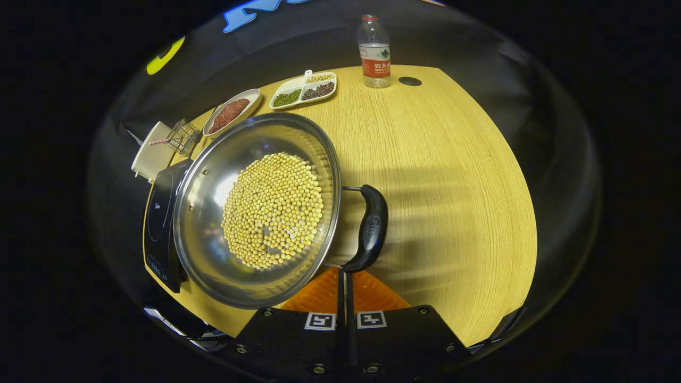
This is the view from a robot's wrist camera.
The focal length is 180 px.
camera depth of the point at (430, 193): 7.8in
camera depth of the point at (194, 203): 8.4in
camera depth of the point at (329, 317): 2.5in
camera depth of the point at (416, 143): 9.0in
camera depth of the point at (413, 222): 7.5in
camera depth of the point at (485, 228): 6.4in
